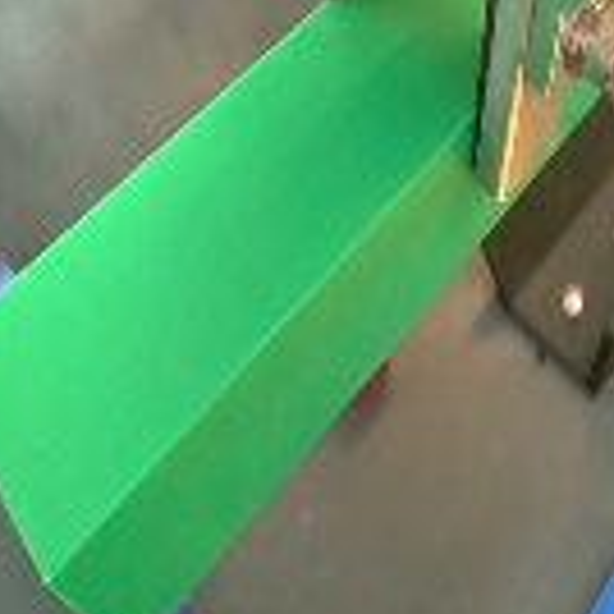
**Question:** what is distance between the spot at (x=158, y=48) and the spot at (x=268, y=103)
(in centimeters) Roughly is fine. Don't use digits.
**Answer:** Thirty centimetres

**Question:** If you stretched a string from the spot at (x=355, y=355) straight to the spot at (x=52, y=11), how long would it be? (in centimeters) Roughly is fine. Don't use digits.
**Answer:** Thirty-one centimetres

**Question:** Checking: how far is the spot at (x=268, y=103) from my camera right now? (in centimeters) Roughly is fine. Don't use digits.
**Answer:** Fifteen centimetres

